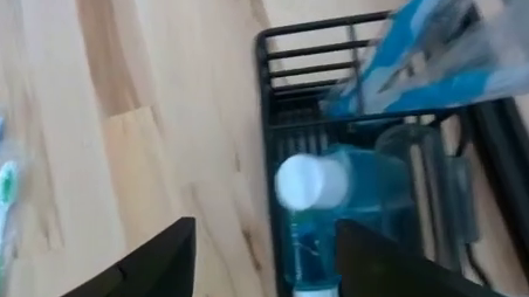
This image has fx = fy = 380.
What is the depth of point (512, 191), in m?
0.207
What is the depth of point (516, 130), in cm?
21.2
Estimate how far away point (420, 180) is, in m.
0.156
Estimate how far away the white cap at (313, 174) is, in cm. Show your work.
Real size ≈ 2.1 cm
Edge pixels: (313, 156), (313, 207)
Size in the image = 207 - 156 = 51 px
Depth = focal length * real size / size in the image = 380 * 2.1 / 51 = 15.6 cm
